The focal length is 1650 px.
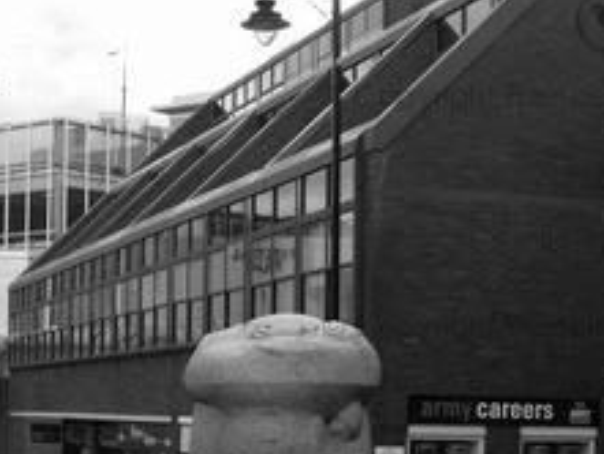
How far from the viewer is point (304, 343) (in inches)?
420

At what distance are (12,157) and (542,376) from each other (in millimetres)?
45095

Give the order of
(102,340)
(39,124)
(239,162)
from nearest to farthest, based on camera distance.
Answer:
(239,162), (102,340), (39,124)

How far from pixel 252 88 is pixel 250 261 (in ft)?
58.9

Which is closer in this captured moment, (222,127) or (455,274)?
(455,274)

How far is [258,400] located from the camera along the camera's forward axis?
10.6 meters

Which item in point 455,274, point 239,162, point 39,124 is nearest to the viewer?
point 455,274

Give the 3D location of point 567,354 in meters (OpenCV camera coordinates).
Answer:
(3.81, 1.84, 24.33)

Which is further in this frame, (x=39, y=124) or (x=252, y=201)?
(x=39, y=124)

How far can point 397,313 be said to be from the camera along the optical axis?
23.4 m

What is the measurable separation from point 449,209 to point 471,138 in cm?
109

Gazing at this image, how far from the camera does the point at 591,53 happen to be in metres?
25.2

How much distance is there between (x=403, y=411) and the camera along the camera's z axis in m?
23.2

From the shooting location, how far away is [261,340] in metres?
10.8

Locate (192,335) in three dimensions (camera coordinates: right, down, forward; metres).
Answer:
(-1.99, 1.97, 30.14)

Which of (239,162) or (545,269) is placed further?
(239,162)

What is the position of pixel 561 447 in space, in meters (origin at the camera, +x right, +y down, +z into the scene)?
(3.75, 3.20, 24.34)

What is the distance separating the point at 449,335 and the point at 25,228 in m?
44.1

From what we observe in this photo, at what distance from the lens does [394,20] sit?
33344 mm

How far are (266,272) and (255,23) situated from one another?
527cm

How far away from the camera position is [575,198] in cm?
2465

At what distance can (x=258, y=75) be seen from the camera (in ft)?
146

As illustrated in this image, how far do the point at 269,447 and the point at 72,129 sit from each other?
55.1 meters
